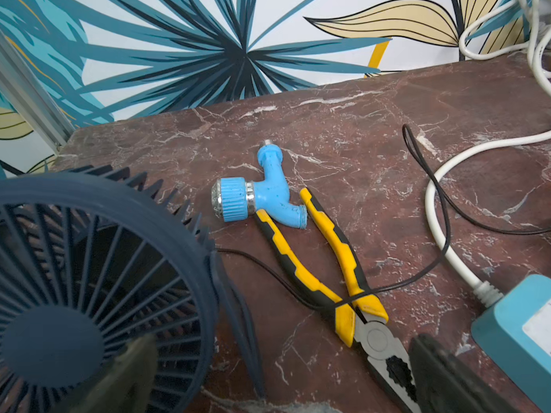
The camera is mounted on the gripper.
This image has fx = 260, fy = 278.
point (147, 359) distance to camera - 93 mm.
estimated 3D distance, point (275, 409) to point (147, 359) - 109 mm.
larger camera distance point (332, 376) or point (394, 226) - Point (394, 226).
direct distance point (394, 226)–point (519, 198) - 117 mm.
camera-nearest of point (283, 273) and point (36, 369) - Point (36, 369).
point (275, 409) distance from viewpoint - 167 mm.
